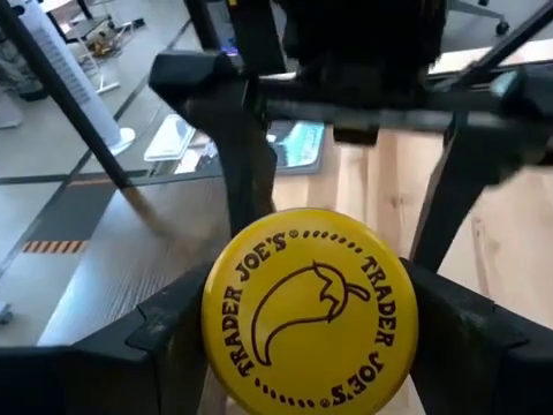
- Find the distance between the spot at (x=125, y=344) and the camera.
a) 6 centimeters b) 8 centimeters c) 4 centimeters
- a
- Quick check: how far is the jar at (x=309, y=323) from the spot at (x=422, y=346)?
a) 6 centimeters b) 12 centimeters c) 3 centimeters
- c
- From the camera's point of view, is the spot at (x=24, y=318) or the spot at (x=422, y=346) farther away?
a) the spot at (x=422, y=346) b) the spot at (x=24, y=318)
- b
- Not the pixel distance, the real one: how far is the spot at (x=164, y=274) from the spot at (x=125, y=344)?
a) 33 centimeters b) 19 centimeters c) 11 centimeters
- a
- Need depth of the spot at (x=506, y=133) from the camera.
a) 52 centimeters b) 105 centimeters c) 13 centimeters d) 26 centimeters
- c
